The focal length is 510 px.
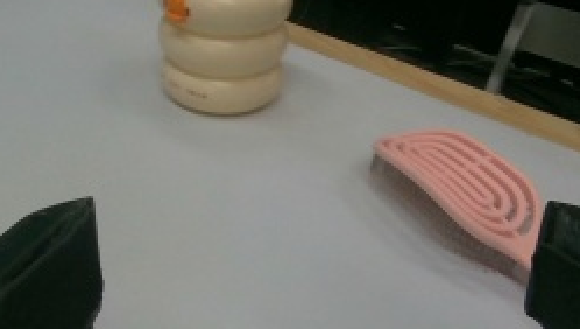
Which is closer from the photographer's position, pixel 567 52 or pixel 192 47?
pixel 192 47

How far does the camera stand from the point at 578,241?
0.265 feet

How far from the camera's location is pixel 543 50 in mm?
1664

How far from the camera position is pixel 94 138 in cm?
36.4

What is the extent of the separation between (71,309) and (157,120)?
0.330m

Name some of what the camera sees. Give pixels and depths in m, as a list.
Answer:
- brush (469, 192): 0.308 m
- cup (227, 36): 0.369 m

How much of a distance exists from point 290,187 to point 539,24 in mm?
1562

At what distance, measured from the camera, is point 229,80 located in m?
0.390

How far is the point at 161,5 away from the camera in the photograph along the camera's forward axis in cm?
37.1

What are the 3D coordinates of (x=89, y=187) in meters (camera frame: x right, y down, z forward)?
(-0.129, 0.015, 0.319)

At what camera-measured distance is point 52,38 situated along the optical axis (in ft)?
1.605

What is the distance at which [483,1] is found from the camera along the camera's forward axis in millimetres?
1749

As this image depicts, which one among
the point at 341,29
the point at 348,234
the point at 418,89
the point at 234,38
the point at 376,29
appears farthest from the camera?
the point at 376,29

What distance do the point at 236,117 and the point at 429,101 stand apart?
183 mm

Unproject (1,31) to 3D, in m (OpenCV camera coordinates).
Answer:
(-0.285, -0.131, 0.492)

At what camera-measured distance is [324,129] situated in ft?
1.350

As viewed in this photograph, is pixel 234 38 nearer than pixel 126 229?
No

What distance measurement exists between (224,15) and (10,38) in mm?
258
